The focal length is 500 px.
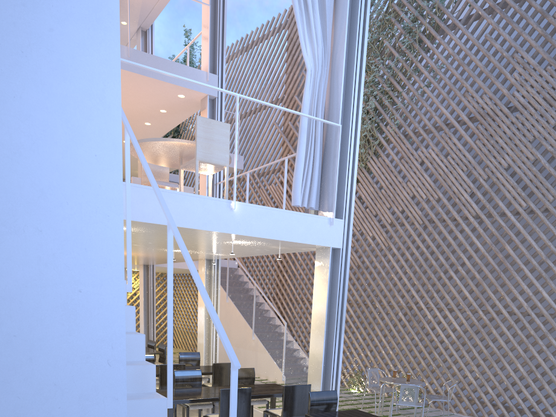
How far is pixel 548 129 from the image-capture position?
4.13 meters

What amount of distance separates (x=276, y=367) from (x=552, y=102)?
10.8 ft

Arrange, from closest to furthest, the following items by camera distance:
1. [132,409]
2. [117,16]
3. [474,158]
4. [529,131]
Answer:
[117,16]
[132,409]
[529,131]
[474,158]

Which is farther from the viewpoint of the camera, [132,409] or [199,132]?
[199,132]

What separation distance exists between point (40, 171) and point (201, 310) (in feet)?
13.9

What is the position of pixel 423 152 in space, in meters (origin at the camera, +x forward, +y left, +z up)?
(5.09, -1.33, 0.46)

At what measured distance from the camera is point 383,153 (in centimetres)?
538

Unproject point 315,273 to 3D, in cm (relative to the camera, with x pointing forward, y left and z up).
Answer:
(324, -23, -38)

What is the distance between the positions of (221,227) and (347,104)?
112 centimetres

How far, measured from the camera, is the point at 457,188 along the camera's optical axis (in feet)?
15.2

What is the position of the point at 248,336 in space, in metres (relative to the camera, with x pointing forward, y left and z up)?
(5.80, 0.36, -1.42)

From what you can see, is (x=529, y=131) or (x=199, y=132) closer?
(x=199, y=132)

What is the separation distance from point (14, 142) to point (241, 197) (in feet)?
21.9

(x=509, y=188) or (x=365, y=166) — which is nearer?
(x=509, y=188)

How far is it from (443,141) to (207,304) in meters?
3.97

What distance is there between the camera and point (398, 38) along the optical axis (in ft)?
18.3

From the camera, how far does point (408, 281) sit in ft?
15.9

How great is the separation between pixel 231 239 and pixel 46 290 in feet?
8.25

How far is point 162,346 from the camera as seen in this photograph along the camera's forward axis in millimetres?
4813

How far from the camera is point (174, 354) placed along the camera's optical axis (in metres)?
7.42

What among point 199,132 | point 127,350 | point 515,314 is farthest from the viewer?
point 515,314

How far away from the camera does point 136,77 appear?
185 inches

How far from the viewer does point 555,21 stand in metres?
4.31
